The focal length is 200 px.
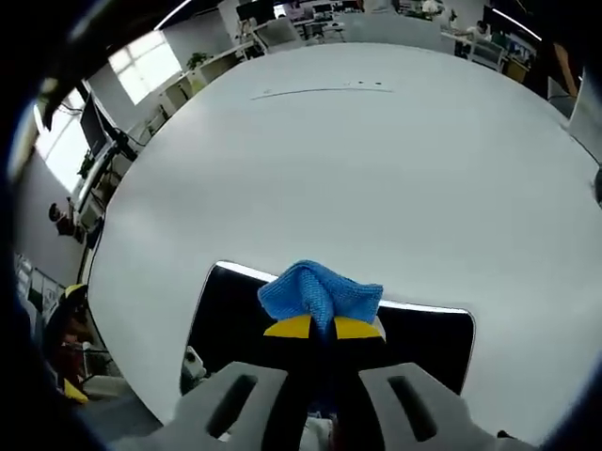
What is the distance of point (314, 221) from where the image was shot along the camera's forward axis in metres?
0.176

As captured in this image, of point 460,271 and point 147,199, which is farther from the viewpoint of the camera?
point 147,199

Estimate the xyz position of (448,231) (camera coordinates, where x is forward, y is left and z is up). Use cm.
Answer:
(14.3, -11.9, -0.2)

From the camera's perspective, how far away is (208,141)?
1.005 ft

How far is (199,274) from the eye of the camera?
0.575 feet

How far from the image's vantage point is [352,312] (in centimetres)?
10.8

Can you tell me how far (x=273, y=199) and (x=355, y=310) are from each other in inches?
5.37

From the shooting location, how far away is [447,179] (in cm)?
16.7

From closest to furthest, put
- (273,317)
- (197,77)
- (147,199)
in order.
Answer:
(273,317)
(147,199)
(197,77)

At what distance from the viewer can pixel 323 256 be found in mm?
159

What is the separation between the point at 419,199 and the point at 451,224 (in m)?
0.039

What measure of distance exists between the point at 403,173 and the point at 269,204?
0.141 meters

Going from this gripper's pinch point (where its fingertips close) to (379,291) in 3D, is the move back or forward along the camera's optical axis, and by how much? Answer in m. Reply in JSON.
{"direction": "back", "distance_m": 0.020}

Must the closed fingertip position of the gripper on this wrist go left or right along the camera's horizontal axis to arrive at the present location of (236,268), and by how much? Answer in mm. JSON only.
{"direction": "left", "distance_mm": 78}

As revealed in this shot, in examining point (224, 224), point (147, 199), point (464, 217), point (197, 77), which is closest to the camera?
point (464, 217)

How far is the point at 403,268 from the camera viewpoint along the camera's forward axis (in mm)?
139

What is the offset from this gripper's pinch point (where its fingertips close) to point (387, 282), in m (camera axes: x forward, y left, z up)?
(0.009, -0.045, 0.015)

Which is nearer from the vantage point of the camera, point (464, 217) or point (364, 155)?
point (464, 217)

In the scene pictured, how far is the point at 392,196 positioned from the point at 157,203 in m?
0.347

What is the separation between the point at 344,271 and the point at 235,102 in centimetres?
45.7

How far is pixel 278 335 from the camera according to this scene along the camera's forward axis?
0.084 metres

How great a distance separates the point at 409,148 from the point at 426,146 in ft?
0.084

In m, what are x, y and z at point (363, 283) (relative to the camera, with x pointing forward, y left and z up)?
(0.141, -0.039, -0.041)

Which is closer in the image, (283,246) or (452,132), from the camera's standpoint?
(283,246)

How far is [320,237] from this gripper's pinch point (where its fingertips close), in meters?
0.063

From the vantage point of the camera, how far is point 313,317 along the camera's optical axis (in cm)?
10.3

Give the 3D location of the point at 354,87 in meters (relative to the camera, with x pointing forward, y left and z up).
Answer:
(0.297, -0.080, 0.265)
